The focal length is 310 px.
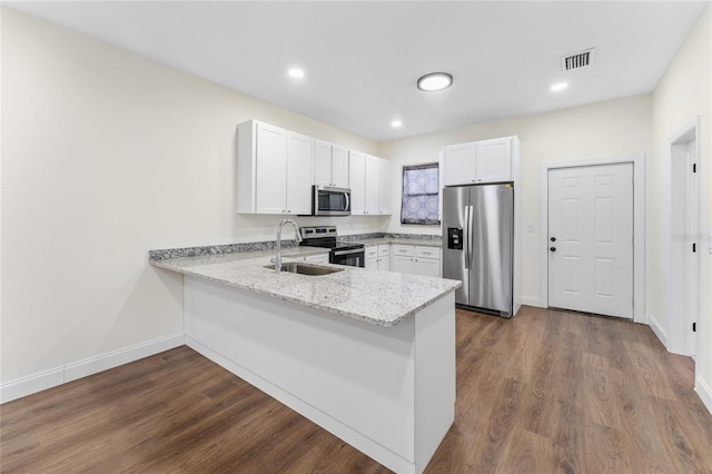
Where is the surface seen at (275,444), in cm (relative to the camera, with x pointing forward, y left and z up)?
(177, 47, -121)

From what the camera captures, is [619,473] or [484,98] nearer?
[619,473]

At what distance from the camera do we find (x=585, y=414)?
2.01m

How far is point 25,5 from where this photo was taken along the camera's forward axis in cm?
214

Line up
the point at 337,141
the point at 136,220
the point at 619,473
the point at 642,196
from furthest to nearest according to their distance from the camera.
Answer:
the point at 337,141
the point at 642,196
the point at 136,220
the point at 619,473

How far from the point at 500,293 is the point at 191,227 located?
12.5 feet

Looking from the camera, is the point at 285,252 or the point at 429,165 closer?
the point at 285,252

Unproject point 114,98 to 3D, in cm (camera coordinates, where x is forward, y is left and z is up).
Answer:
(264, 209, 120)

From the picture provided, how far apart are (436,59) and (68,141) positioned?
3.17m

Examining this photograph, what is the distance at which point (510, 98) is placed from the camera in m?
3.75

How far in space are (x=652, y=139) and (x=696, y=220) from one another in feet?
5.46

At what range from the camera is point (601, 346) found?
3.06m

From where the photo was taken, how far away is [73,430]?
6.28 feet

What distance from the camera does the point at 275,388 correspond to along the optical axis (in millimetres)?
2209

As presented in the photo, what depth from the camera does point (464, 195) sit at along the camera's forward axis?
14.0 feet

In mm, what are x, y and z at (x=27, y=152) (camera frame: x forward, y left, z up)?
(2230, 2403, 614)

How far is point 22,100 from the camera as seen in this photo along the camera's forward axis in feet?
7.27

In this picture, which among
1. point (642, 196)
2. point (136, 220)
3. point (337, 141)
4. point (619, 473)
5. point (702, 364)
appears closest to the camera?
point (619, 473)

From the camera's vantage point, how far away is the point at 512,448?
1720mm

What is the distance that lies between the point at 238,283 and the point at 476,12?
2.54m

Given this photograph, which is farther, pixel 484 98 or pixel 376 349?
pixel 484 98

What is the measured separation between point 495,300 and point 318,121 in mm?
3607

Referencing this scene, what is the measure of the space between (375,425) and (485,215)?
3.23 metres
